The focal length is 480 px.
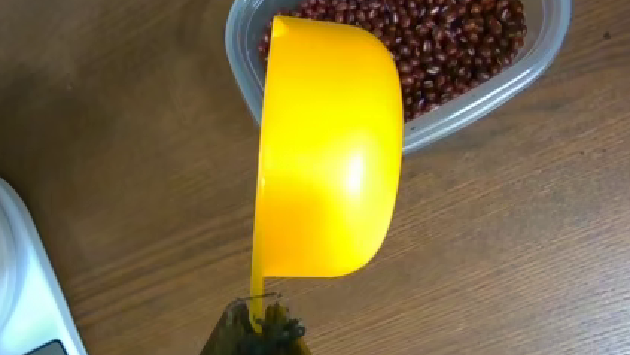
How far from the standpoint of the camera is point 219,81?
0.332 m

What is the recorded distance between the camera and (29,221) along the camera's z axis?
33.3 centimetres

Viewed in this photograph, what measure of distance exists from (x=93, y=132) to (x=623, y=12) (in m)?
0.355

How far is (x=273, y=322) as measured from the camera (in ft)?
0.271

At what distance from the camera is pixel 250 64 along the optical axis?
25.7 cm

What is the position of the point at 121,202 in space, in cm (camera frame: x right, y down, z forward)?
(-14.1, 1.8, 33.9)

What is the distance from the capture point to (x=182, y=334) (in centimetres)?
33.1

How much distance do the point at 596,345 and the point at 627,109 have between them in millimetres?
136

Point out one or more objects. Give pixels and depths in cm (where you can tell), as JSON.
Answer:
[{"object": "clear rectangular tub", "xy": [541, 24]}, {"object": "yellow scoop", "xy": [328, 151], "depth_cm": 9.7}]

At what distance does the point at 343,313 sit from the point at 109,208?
0.180m

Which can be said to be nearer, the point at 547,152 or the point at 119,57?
the point at 547,152

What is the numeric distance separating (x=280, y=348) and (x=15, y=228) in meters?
0.325

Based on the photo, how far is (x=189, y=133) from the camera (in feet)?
1.094

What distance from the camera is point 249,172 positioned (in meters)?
0.327

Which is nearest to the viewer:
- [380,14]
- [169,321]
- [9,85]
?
[380,14]

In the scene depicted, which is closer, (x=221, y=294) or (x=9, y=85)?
(x=221, y=294)

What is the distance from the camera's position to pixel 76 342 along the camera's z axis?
32.4 centimetres

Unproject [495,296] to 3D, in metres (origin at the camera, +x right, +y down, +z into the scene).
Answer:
(0.106, 0.070, 0.305)
